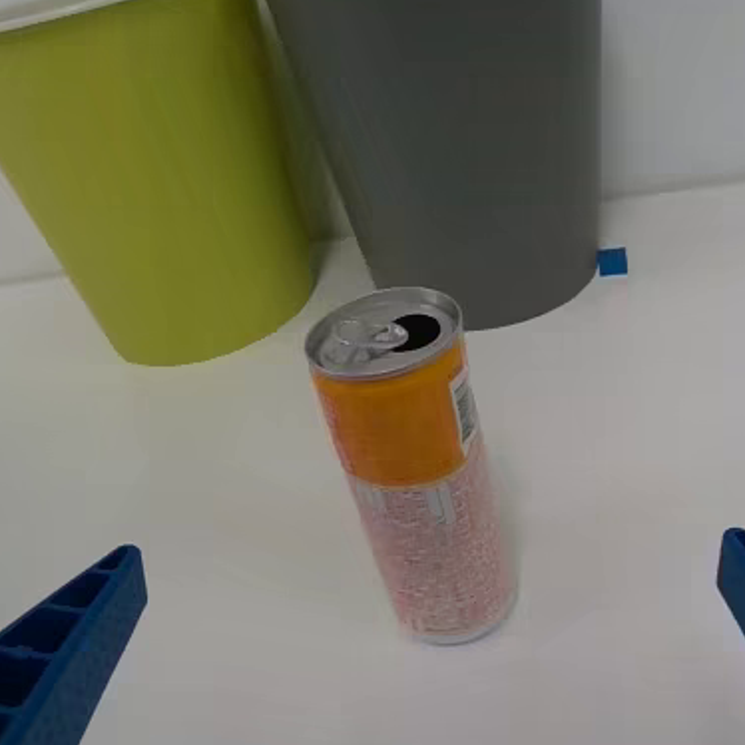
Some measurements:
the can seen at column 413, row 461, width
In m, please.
0.05 metres
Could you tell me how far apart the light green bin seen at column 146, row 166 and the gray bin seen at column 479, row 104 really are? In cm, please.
20 centimetres
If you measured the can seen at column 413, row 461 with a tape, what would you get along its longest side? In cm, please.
14 centimetres
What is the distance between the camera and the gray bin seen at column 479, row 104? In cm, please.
41 centimetres
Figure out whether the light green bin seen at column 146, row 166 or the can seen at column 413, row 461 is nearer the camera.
the can
